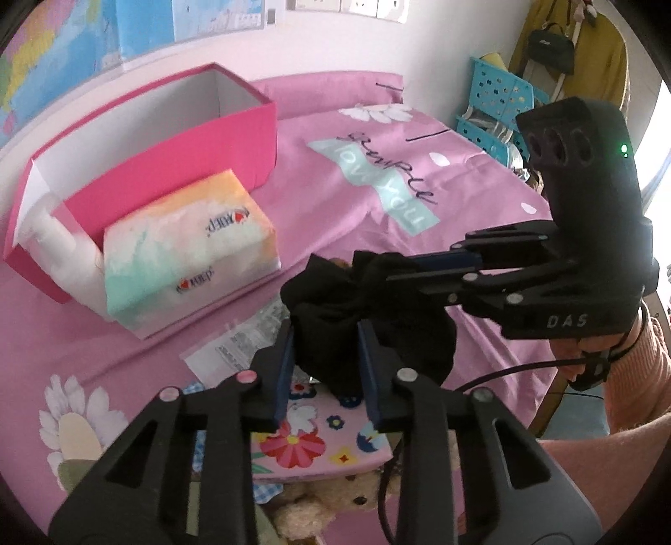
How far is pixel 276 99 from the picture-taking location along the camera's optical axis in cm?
34.4

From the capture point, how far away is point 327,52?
0.34m

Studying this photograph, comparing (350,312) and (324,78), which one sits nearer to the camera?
(350,312)

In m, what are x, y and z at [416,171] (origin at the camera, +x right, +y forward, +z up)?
(0.110, 0.287, 0.114)

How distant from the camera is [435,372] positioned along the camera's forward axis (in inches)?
4.56

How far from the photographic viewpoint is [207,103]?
11.08 inches

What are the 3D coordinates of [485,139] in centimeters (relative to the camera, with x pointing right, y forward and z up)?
(50.0, 63.0, 39.6)

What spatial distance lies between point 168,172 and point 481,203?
1.134 ft

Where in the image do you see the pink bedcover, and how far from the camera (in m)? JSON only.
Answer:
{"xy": [399, 189], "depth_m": 0.264}

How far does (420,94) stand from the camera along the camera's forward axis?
0.54 m

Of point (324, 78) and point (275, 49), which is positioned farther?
point (324, 78)

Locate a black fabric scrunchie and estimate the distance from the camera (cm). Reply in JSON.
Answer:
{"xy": [336, 306], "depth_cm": 12.5}

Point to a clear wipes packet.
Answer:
[239,340]

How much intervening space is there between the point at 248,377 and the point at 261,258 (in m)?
0.11

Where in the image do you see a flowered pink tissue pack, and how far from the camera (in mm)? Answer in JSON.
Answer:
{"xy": [319, 440], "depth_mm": 95}

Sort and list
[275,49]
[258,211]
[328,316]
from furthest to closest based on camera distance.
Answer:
[275,49] > [258,211] > [328,316]

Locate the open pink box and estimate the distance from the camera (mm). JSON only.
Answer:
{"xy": [168, 126], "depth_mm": 268}

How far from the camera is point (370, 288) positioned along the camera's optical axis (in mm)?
131

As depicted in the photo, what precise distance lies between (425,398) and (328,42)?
49.6 centimetres

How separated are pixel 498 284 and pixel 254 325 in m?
0.14

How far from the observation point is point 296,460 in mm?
84

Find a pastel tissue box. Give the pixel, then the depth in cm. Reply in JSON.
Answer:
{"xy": [189, 247], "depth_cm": 14.5}

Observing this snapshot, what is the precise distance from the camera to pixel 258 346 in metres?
0.15
